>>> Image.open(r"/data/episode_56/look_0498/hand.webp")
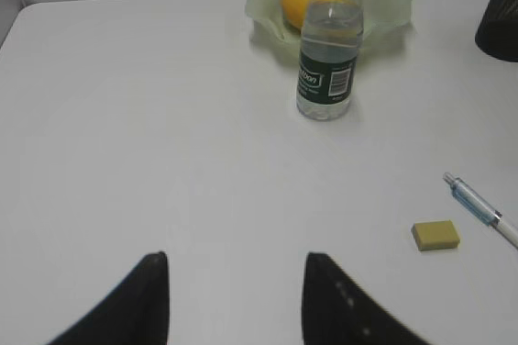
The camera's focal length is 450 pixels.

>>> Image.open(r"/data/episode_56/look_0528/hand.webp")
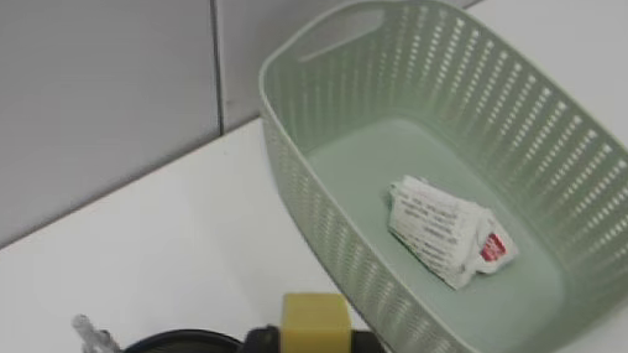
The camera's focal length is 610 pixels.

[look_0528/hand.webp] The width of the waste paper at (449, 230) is five centimetres.
